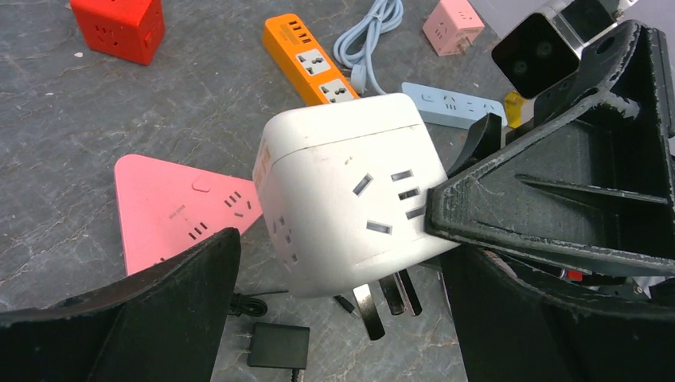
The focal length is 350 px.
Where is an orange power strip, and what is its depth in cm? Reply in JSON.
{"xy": [308, 67], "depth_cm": 41.4}
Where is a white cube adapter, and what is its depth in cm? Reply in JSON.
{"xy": [348, 169], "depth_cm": 10.5}
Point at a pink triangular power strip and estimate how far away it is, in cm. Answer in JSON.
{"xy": [181, 202], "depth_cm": 29.5}
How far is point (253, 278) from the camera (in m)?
0.329
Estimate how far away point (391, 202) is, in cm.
10.6
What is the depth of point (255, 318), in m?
0.315
